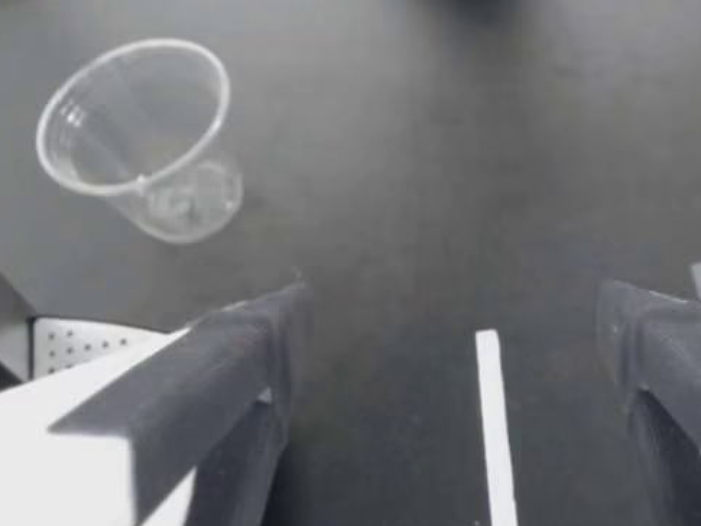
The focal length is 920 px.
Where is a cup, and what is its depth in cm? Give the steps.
Pixel: (140, 138)
Opposite edges: (124, 45), (147, 234)
Size in the image = sqrt((147 - 124)^2 + (234 - 45)^2) = 190 px
Real size: about 9.2 cm
Depth = focal length * real size / size in the image = 920 * 9.2 / 190 = 44.5 cm
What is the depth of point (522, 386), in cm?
39.4
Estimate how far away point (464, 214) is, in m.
0.445
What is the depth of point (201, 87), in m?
0.455
